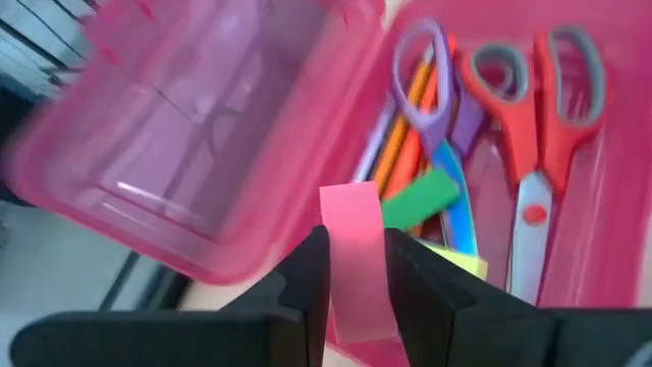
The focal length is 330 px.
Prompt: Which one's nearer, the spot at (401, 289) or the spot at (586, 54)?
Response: spot at (401, 289)

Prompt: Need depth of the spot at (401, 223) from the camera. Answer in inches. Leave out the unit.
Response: 6.7

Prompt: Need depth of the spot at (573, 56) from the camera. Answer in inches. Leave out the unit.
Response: 7.1

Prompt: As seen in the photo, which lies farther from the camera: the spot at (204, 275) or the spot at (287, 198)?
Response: spot at (287, 198)

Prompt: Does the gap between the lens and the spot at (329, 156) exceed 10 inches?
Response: no

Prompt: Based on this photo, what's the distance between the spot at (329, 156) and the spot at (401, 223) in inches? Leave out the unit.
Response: 2.2

